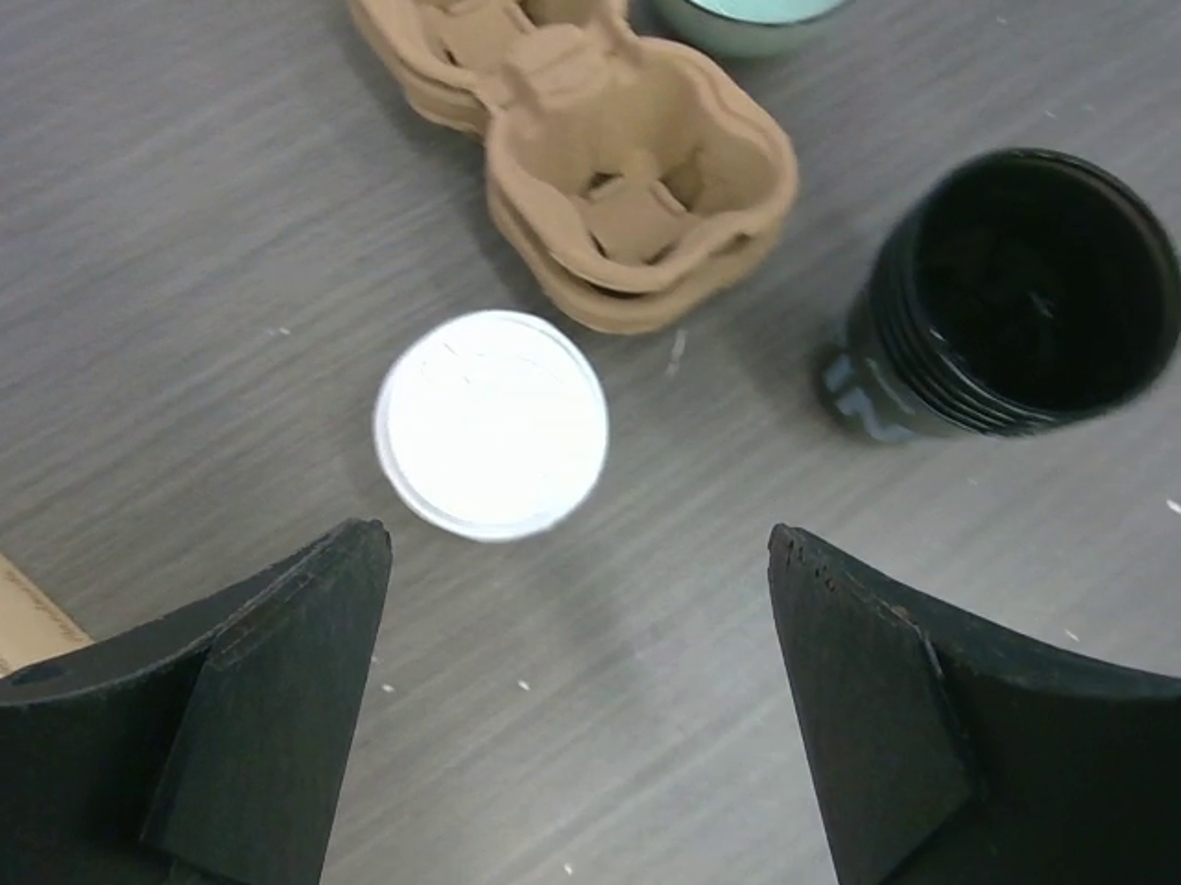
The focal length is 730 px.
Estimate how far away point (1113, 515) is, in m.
0.328
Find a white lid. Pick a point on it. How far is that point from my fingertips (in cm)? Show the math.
Where the fingertips would meet: pixel (575, 535), depth: about 14.9 cm
White lid: pixel (489, 415), depth: about 27.7 cm
Forward = object depth - fingertip depth = 27.7 - 14.9 = 12.8 cm
Right of the fingertips: about -3.6 cm
Down from the fingertips: about -3.0 cm
Straight-line distance = sqrt(forward^2 + right^2 + down^2) = sqrt(12.8^2 + (-3.6)^2 + (-3.0)^2) = 13.6 cm
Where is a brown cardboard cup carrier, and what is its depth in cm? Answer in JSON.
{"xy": [641, 176], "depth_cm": 31.6}
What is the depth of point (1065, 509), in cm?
32.7
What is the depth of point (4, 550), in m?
0.296
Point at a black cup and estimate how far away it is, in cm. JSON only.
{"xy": [1015, 312], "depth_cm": 26.4}
